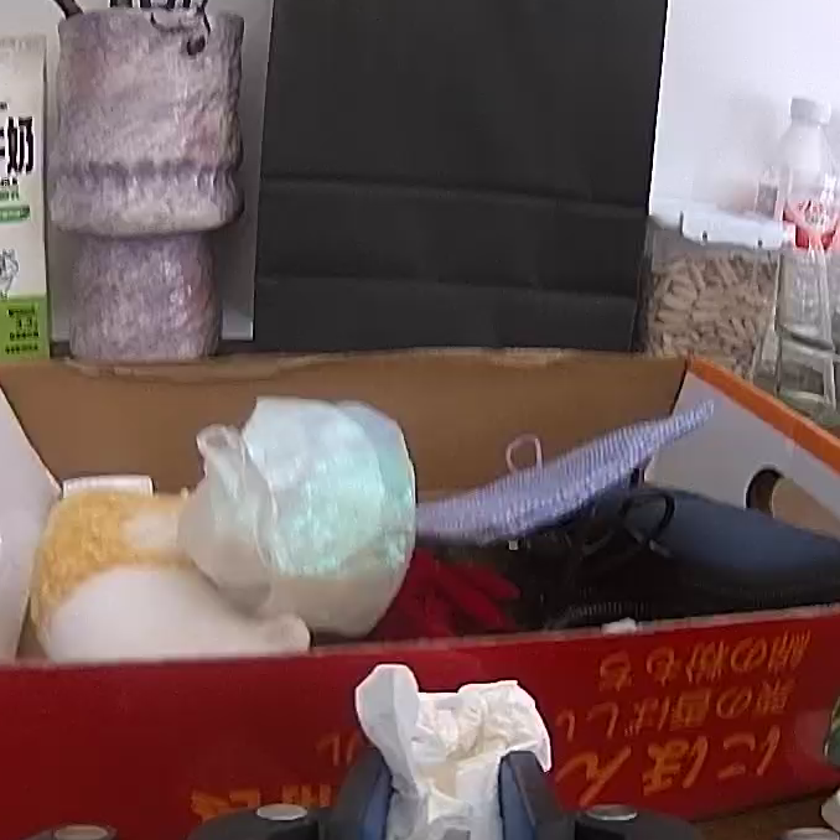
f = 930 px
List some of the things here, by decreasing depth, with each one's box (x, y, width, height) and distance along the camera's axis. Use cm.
1. plush toy: [31, 477, 279, 185], 24.2 cm
2. crumpled plastic bag: [180, 398, 235, 239], 22.4 cm

